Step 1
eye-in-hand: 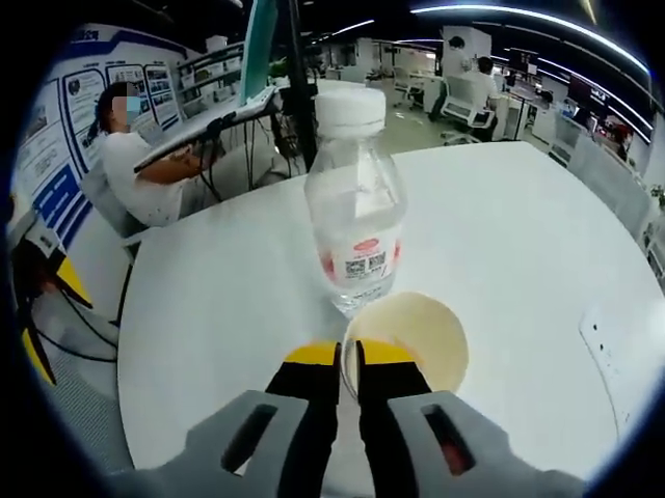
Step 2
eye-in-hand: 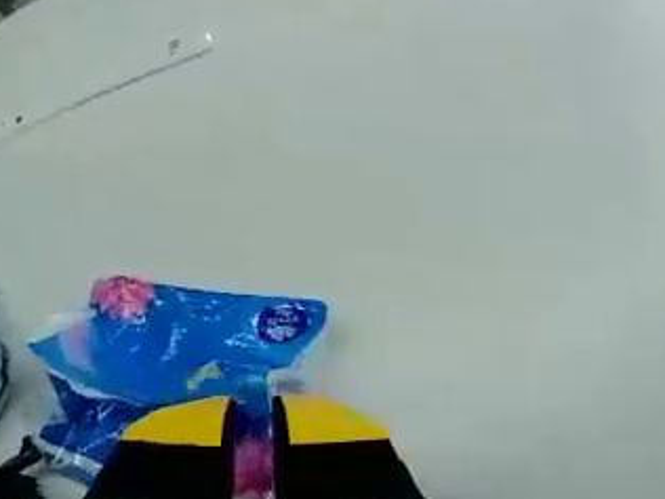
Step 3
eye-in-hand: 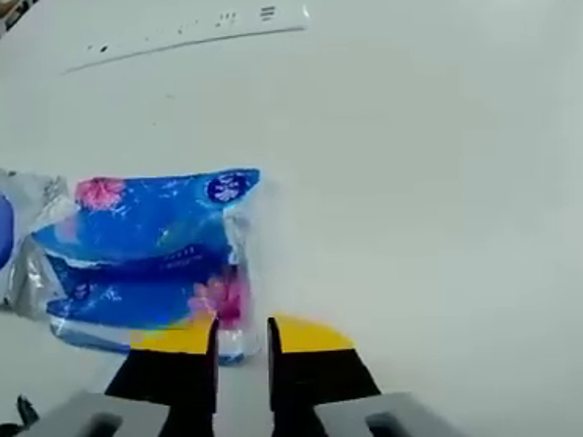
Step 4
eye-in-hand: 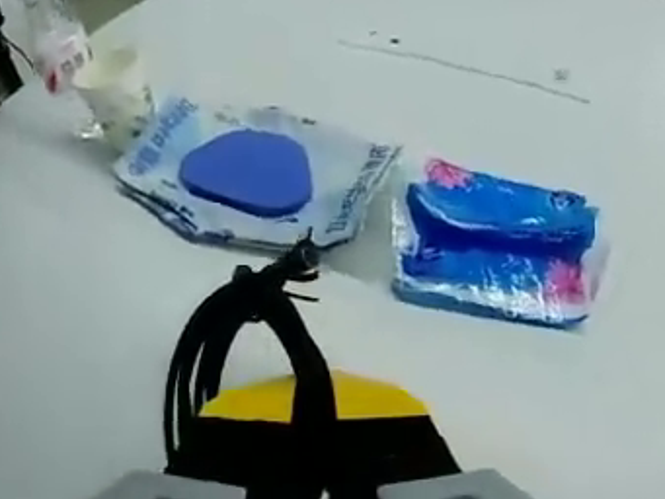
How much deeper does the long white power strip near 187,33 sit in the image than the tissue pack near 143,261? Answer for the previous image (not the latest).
With the tissue pack near 143,261 set to zero depth, the long white power strip near 187,33 sits at 132 mm.
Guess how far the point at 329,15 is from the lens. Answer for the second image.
Relative to the camera, the point at 329,15 sits at a depth of 344 mm.
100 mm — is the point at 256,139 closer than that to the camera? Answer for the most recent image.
no
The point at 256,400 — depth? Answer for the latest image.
The distance from the camera to the point at 256,400 is 98 mm.
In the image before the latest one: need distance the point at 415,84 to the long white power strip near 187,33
The segment joining the point at 415,84 and the long white power strip near 187,33 has a length of 224 mm.
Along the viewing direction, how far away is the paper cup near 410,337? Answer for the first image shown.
The z-distance from the camera to the paper cup near 410,337 is 120 mm.
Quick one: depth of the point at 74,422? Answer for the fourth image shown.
The camera sees the point at 74,422 at a depth of 201 mm.
